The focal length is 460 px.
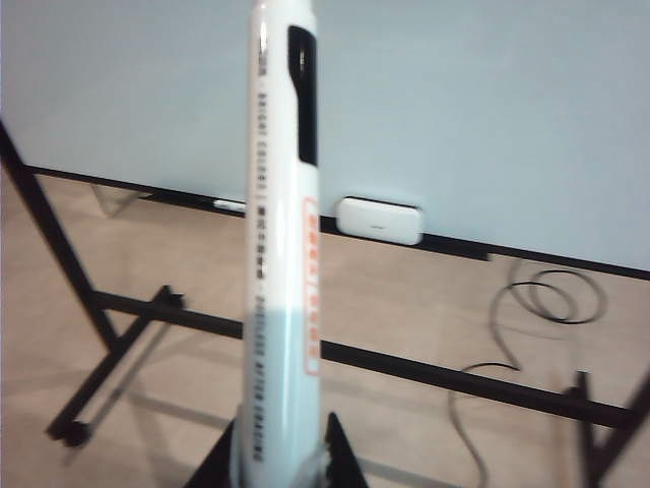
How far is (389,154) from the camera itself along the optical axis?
0.660m

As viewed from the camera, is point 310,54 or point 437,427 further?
point 437,427

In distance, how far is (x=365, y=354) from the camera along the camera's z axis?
0.986m

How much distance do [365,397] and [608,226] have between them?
0.841 m

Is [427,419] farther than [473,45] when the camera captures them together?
Yes

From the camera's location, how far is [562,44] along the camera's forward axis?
51.2cm

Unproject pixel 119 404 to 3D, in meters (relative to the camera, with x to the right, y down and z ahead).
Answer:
(-0.591, 0.451, 1.297)

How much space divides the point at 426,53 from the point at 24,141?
769 mm

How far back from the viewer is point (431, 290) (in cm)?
158.3

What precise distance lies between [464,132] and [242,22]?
1.065 ft

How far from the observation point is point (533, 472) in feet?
3.624

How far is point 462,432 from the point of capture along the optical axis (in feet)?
3.899

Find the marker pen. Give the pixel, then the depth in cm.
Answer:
(281, 254), 8.4 cm

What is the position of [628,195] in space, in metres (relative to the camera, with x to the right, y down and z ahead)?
(0.380, -0.060, 0.594)

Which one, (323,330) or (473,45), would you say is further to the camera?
(323,330)

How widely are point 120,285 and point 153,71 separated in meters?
1.162

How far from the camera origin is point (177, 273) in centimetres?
170.1

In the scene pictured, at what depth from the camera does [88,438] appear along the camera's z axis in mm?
1222
